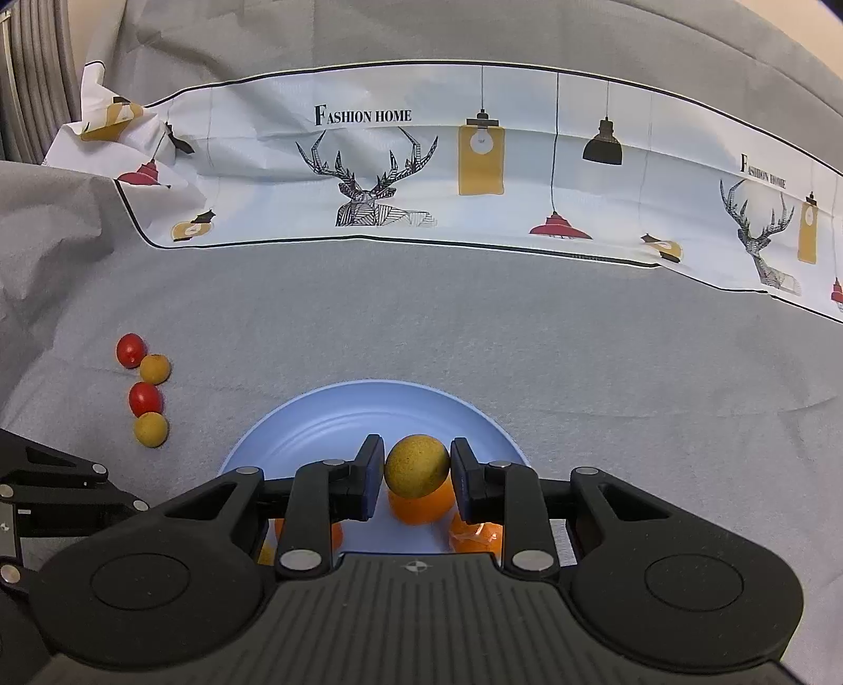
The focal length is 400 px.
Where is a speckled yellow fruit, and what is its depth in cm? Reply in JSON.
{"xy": [417, 467], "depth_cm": 13.4}
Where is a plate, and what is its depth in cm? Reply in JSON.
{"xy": [329, 422], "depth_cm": 26.8}
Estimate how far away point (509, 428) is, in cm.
27.4
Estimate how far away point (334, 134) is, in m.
0.458
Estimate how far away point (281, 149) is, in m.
0.473
